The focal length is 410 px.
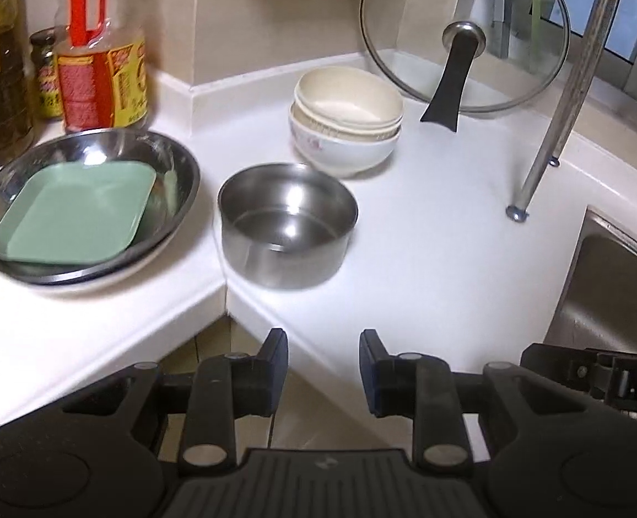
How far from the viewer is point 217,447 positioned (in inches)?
2.49

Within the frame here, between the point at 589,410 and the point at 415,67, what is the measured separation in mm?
789

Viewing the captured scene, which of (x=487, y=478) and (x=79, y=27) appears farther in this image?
(x=79, y=27)

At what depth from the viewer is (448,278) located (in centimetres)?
36.9

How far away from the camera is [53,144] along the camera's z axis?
1.150 ft

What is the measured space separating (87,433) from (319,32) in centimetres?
62.6

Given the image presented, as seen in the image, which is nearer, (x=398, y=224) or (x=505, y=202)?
(x=398, y=224)

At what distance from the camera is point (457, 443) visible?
0.063 metres

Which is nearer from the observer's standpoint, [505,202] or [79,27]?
[79,27]

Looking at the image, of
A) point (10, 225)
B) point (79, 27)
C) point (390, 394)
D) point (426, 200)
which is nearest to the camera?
point (390, 394)

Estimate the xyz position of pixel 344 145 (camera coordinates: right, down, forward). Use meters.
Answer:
(0.025, -0.112, 0.394)

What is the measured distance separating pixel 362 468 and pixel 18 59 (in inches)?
20.98

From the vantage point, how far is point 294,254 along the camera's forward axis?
0.986 feet

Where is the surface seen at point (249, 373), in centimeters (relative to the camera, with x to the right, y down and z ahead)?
(-1.7, 2.9, 9.8)

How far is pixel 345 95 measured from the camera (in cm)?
47.0

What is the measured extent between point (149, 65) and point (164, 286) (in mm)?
357

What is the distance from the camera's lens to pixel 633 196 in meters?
0.557

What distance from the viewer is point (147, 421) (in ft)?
0.246

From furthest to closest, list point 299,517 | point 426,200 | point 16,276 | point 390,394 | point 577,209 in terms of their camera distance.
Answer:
point 577,209, point 426,200, point 16,276, point 390,394, point 299,517

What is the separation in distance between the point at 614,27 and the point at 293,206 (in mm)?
762

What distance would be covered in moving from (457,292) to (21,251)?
38.9 cm

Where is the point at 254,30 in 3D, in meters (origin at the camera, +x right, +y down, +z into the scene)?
(-0.084, -0.294, 0.465)

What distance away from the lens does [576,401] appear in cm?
7.0
